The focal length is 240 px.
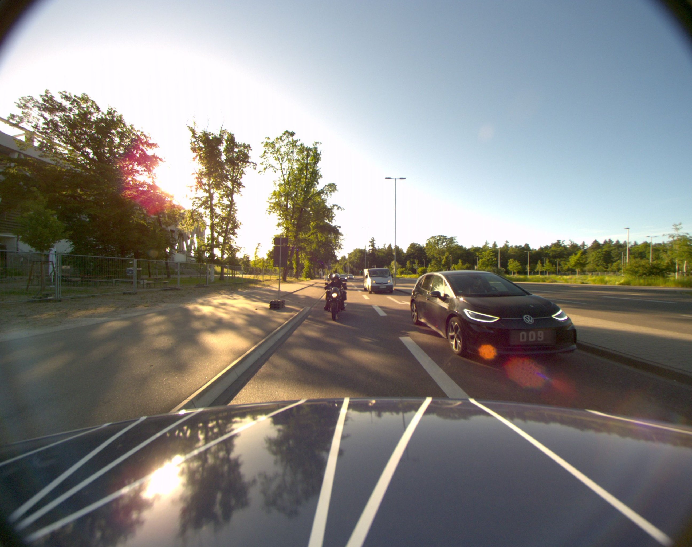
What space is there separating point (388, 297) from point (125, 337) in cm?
1307

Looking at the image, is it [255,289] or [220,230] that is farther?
[220,230]

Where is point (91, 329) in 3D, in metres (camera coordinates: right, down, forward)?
(-6.88, 1.42, 6.53)

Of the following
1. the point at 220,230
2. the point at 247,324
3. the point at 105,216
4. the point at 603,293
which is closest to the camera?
the point at 247,324

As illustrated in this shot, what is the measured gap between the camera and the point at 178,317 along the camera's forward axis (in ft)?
27.4

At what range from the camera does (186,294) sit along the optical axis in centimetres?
1536

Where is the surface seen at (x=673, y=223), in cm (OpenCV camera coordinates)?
(4415, -707, 3287)

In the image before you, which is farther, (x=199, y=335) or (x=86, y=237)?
(x=86, y=237)

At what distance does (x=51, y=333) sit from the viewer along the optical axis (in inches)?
232

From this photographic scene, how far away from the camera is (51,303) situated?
9.64 meters

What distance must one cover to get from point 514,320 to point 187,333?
284 inches

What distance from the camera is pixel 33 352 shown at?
462cm

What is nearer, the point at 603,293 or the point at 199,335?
the point at 199,335

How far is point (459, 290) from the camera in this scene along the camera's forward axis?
278 inches

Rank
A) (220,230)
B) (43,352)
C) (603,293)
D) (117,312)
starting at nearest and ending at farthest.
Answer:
(43,352)
(117,312)
(603,293)
(220,230)

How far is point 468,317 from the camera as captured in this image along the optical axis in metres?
4.21

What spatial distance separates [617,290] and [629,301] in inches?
331

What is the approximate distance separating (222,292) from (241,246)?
14594mm

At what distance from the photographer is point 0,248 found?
18385mm

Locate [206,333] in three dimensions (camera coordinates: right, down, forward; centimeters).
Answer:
(-363, 148, 628)

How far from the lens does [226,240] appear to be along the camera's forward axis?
97.6ft

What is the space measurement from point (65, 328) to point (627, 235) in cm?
6131

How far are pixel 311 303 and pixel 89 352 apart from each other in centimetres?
996
